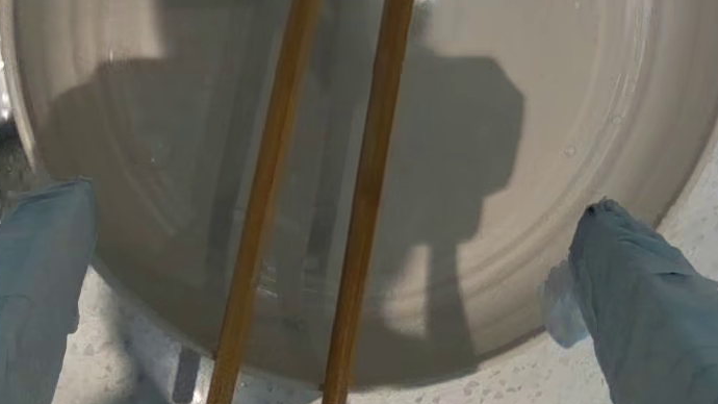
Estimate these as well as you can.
Prompt: Checking: how far is the white plate at <538, 82> from my camera right now? Answer in centimeters. Answer in JSON.
Response: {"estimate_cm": 21}

Prompt: Checking: how far is the spot at pixel <306, 308> from my camera right now? Answer in centimeters. Answer in JSON.
Response: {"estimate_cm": 20}

Prompt: Checking: how far is the spot at pixel <318, 293> from my camera right now? Answer in centimeters. Answer in JSON.
Response: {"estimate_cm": 20}

Prompt: Checking: how far is the spot at pixel <489, 91> from my camera right now? Answer in centimeters. Answer in JSON.
Response: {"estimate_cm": 21}

Prompt: Checking: how far is the spot at pixel <571, 110> from my camera right now? Answer in centimeters. Answer in JSON.
Response: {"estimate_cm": 22}

Prompt: how far between the spot at pixel <318, 293> and the white plate at <538, 82>
Answer in centimeters. Answer in JSON.
Response: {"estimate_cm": 9}

Prompt: Let me check the distance from the spot at pixel <489, 91> to the spot at pixel <571, 110>. Answer in centimeters. Answer in JSON.
Response: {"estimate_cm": 3}

